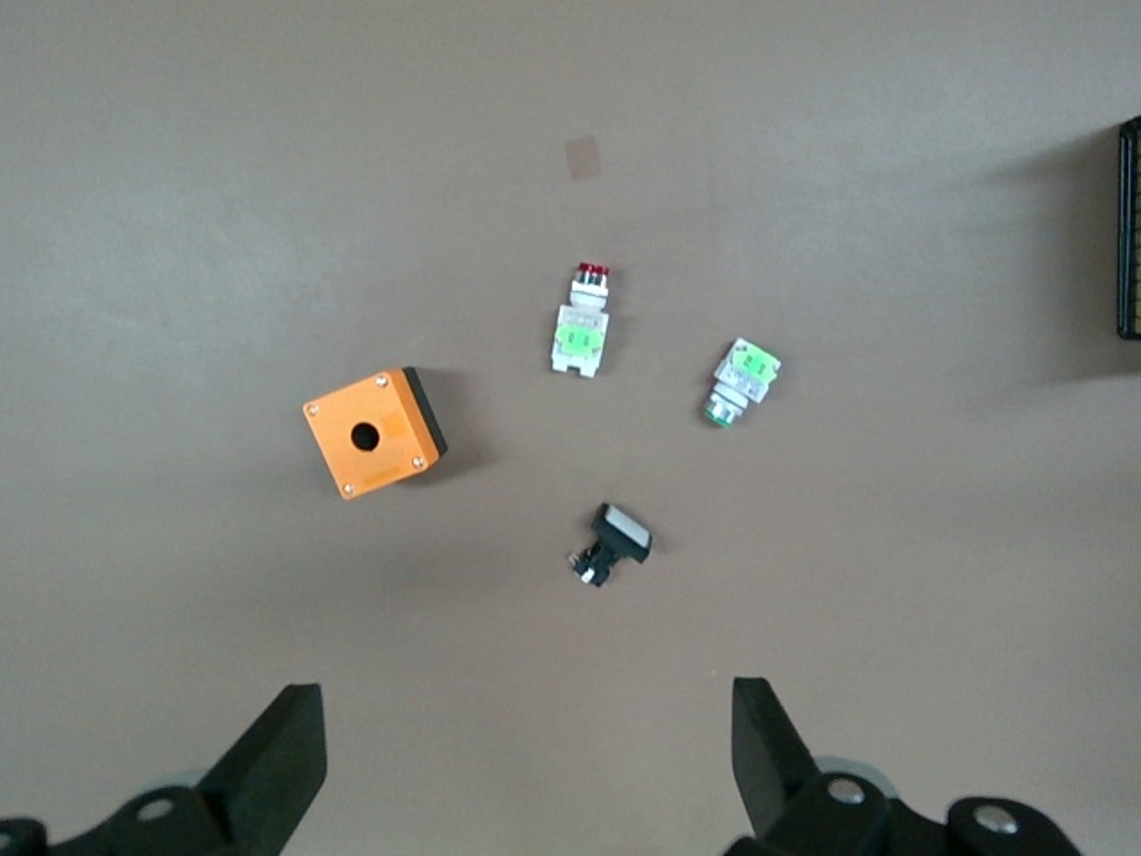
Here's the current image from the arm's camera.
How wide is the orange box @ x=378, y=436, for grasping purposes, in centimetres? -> approx. 9 cm
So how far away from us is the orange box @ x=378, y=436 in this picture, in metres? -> approx. 0.52 m
